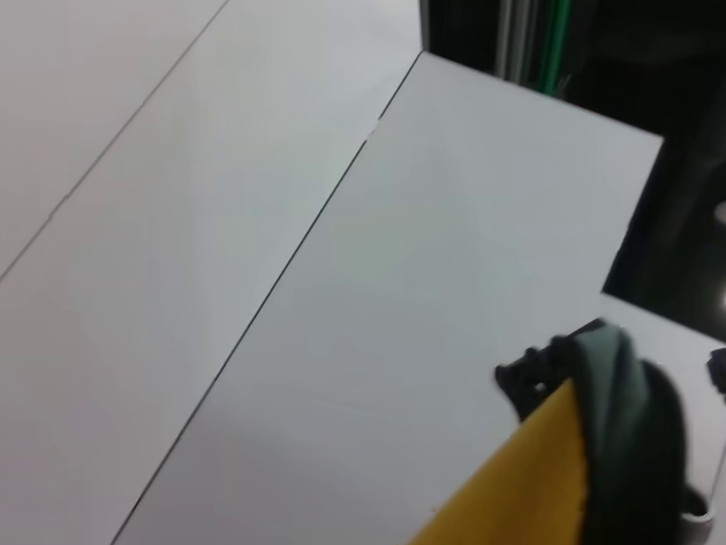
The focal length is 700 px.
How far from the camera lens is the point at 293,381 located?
0.847 meters

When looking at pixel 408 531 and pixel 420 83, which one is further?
pixel 420 83

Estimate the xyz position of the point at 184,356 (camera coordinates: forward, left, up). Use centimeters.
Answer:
(78.0, 19.8, -9.4)

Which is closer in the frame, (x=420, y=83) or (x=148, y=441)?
(x=148, y=441)

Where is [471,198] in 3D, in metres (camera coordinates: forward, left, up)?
(0.984, -0.152, 0.103)

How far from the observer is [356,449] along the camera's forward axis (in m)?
0.820

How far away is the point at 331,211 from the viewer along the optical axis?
0.953 m

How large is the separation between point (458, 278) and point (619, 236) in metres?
0.237

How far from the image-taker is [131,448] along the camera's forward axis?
75.5 cm

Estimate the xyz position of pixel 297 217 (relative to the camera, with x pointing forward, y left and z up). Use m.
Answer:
(0.910, 0.085, 0.072)

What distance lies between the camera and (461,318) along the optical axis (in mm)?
904

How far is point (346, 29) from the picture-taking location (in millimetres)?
855

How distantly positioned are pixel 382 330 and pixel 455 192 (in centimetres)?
23.4

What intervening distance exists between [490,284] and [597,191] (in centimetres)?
22.2

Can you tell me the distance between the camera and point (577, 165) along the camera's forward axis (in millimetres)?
1022

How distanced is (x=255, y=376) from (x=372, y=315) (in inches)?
6.58

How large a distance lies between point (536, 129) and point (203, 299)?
0.564m

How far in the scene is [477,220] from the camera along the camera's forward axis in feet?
3.178

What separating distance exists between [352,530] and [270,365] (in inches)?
8.34

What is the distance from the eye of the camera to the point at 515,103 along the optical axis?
1063 millimetres
